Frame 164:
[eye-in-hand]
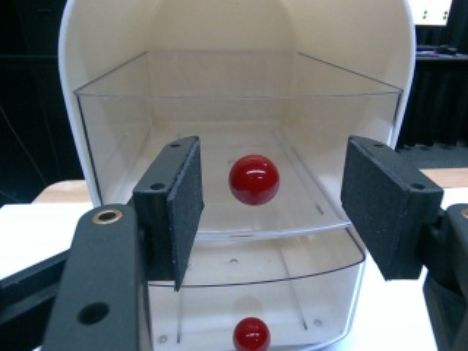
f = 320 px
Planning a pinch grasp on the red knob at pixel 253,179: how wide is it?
1.6 cm.
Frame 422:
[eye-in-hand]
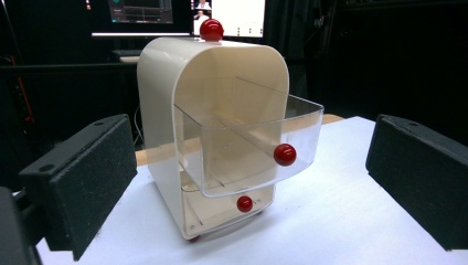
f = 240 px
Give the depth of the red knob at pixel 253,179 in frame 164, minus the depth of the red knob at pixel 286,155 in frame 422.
-7.4 cm.
